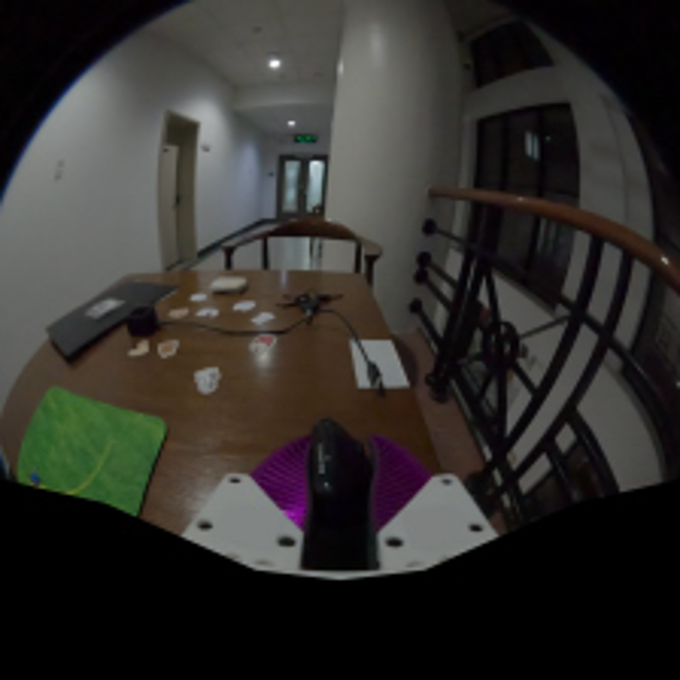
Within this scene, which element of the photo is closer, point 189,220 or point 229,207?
point 189,220

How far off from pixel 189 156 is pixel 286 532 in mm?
3755

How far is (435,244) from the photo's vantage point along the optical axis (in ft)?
4.505

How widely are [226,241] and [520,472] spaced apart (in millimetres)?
4874

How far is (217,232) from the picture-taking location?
12.152ft

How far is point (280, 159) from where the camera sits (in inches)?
198.18

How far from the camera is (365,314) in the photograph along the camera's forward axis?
448 millimetres

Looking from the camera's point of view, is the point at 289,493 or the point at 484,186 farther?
the point at 484,186

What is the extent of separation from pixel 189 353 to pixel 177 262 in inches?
140.31

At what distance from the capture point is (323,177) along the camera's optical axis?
5382mm

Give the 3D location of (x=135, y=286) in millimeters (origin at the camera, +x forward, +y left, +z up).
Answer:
(478, 487, 124)

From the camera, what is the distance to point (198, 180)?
2.676 metres

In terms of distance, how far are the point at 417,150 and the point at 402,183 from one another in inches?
8.42

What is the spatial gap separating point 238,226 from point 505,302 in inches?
184.21

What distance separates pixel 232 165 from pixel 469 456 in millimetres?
4894

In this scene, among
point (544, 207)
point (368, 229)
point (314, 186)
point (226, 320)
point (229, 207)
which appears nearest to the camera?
point (226, 320)

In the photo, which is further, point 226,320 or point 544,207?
point 544,207

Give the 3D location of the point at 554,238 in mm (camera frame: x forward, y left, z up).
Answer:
(2535, -2956, 1395)

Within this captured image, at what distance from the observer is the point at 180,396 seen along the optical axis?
0.787 feet

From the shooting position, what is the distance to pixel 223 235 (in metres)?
3.939

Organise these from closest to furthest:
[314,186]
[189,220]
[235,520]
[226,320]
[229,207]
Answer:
[235,520]
[226,320]
[189,220]
[229,207]
[314,186]

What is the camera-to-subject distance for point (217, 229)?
3.665 meters

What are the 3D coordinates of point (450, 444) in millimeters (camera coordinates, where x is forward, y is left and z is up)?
(917, -431, -413)
